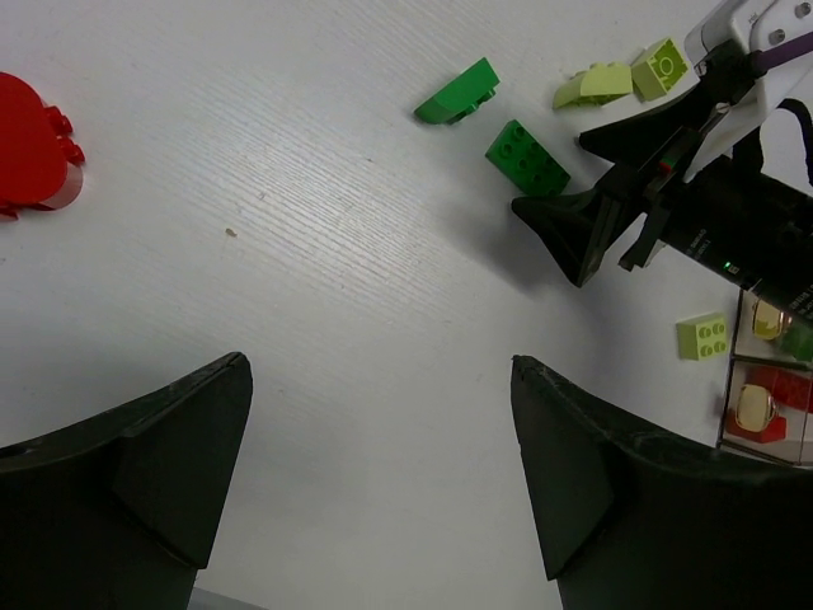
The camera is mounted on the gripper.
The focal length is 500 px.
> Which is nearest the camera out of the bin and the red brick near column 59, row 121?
red brick
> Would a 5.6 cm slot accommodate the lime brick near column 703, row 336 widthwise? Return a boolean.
True
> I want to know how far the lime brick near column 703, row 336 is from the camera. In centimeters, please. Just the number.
41
